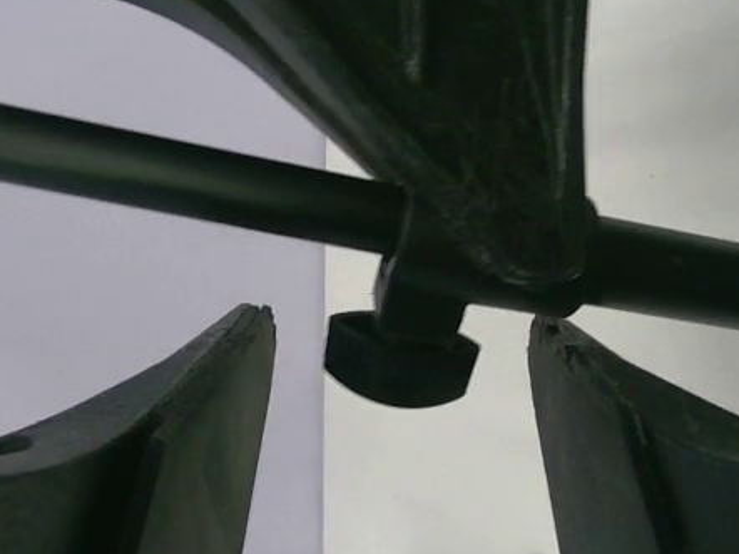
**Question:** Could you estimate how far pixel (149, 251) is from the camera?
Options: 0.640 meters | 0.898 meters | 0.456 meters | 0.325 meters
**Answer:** 0.640 meters

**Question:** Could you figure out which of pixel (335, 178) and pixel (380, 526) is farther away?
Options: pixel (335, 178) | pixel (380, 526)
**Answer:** pixel (380, 526)

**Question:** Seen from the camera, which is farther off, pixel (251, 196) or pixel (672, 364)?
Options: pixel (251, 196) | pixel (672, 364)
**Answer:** pixel (672, 364)

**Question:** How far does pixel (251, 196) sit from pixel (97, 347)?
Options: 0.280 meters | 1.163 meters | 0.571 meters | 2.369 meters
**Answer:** 0.571 meters

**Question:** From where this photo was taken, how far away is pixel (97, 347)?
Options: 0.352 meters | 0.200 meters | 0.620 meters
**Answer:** 0.620 meters

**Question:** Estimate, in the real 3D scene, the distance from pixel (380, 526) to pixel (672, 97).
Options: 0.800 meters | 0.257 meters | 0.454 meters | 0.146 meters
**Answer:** 0.454 meters

